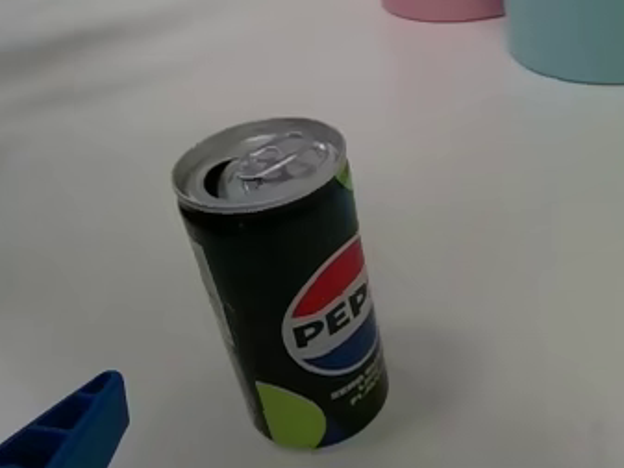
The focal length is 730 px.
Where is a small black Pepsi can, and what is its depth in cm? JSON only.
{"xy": [289, 283], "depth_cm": 21.3}
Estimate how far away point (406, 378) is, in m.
0.28
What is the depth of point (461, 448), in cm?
24.5
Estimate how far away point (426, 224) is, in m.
0.36
